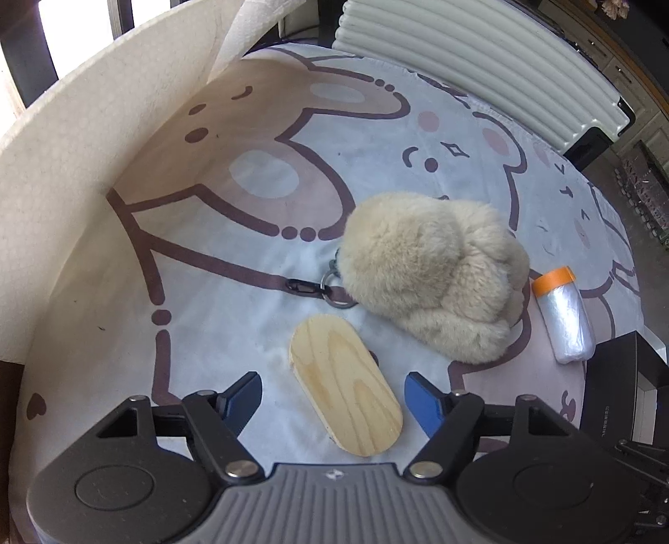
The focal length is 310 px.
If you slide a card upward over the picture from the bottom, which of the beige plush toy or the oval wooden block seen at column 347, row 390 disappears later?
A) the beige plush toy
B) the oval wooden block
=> A)
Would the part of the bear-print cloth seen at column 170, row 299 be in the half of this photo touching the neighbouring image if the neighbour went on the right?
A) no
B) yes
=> A)
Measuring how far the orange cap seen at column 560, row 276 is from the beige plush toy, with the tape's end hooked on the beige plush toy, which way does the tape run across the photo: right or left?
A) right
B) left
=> A)
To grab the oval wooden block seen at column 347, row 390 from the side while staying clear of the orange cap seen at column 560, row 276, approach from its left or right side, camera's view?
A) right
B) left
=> B)
